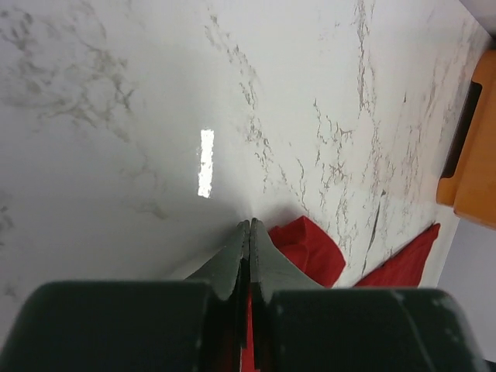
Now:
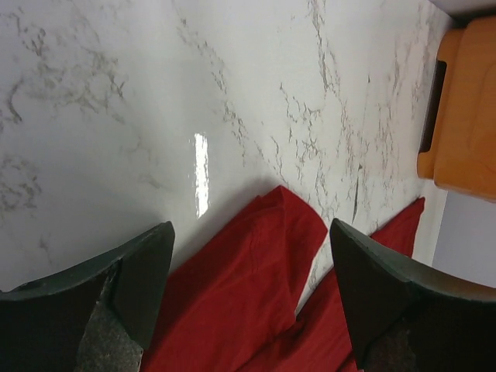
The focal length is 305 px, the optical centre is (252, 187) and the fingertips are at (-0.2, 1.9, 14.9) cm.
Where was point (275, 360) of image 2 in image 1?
out of view
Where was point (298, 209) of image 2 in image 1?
[318, 242]
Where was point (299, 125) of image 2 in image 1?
[328, 147]
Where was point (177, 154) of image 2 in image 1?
[189, 179]
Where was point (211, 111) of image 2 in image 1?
[235, 128]
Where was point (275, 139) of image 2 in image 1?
[301, 163]
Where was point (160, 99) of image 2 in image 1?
[176, 113]
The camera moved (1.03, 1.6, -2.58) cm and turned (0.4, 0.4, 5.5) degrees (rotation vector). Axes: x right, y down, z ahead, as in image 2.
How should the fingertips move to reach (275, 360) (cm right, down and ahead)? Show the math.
Same point in image 1: out of view, so can't triangulate
Estimated depth ≈ 24.2 cm
Right of the camera ≈ 1.9 cm
Down from the camera ≈ 13.9 cm
Offset = (right, down, depth) - fingertips = (1.9, 13.9, 24.2) - (-0.2, 1.9, 14.9) = (2.1, 12.0, 9.3) cm
Would closing now pinch that exact spot? no
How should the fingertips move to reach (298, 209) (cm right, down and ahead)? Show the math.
Same point in image 1: (318, 242)
Lens distortion: small
With the camera's turn undone = (318, 242) rotated by (-0.4, -0.4, -5.5) degrees = (321, 238)
Disparity in y = 238 - 209 = 29 px
Pixels from centre = 238 - 187 = 51 px
Depth = (focal length * move down - pixels from centre * move ahead) / disparity = (305 * 1.6 - 51 * (-2.58)) / 29 = (488 - (-131.58)) / 29 = 619.58 / 29 = 21.4 cm
Right of the camera = (x - centre x) * depth / focal length = (298 - 252) * 21.4 / 305 = 3.2 cm
Down from the camera = (y - centre y) * depth / focal length = (209 - 187) * 21.4 / 305 = 1.5 cm
Offset = (right, down, depth) - fingertips = (3.2, 1.5, 21.4) - (-0.2, 1.9, 14.9) = (3.4, -0.4, 6.5) cm
Would closing now pinch that exact spot? no
